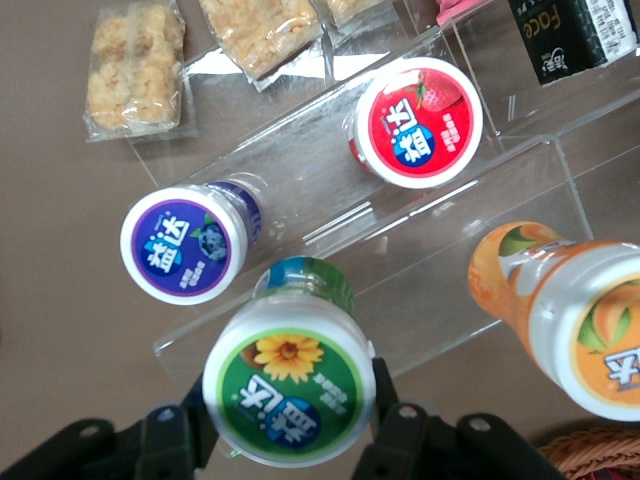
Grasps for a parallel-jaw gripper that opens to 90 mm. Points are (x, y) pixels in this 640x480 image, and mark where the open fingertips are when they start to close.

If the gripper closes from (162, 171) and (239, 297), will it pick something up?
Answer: Yes

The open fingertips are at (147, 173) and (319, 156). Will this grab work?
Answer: No

